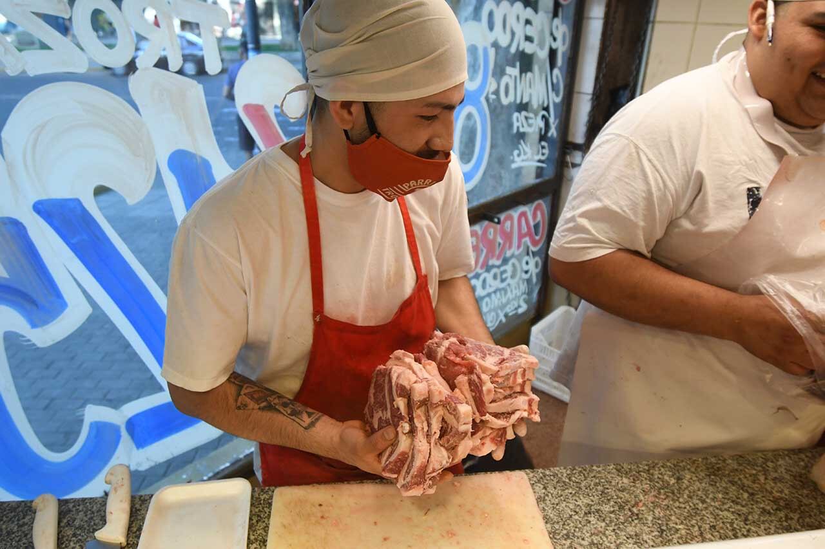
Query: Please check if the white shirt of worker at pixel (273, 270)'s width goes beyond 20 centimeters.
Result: yes
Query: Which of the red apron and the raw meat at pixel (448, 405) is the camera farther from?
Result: the red apron
